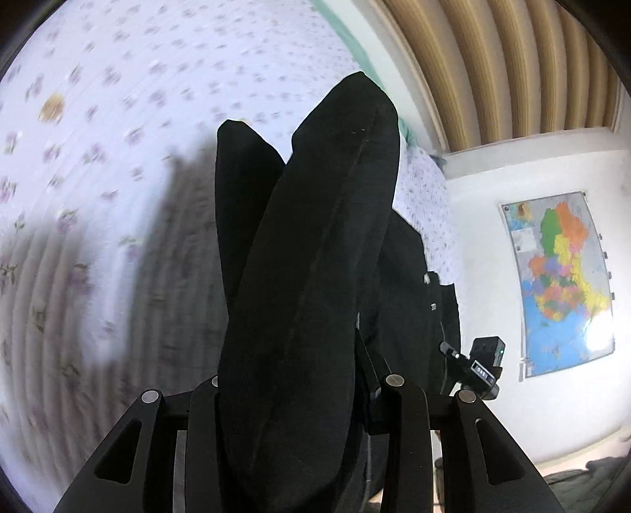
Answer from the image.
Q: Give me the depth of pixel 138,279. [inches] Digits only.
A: 4.3
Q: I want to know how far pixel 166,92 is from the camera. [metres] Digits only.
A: 0.128
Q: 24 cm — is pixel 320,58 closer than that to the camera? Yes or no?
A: No
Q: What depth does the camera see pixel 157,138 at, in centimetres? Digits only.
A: 12.5
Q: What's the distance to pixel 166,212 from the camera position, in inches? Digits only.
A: 5.1
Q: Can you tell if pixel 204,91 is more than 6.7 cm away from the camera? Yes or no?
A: Yes
